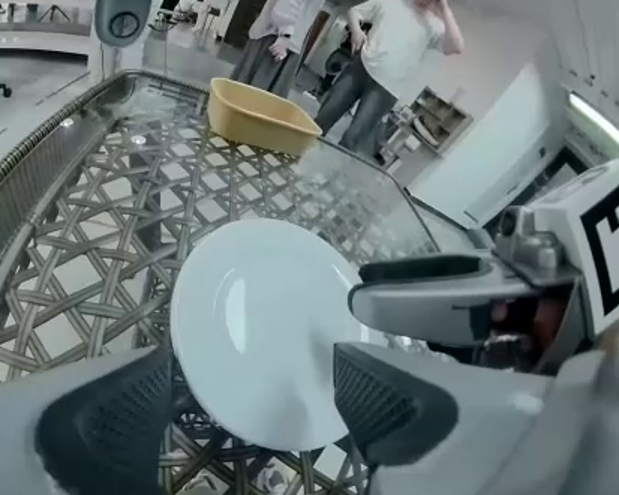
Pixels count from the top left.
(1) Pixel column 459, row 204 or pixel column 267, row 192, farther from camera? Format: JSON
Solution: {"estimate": "pixel column 459, row 204"}
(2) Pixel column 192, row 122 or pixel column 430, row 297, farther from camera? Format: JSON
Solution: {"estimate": "pixel column 192, row 122"}
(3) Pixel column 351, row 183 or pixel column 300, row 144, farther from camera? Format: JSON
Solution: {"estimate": "pixel column 351, row 183"}
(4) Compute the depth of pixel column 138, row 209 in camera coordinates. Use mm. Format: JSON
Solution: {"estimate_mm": 145}
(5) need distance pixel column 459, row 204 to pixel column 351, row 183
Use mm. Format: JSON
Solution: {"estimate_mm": 3897}
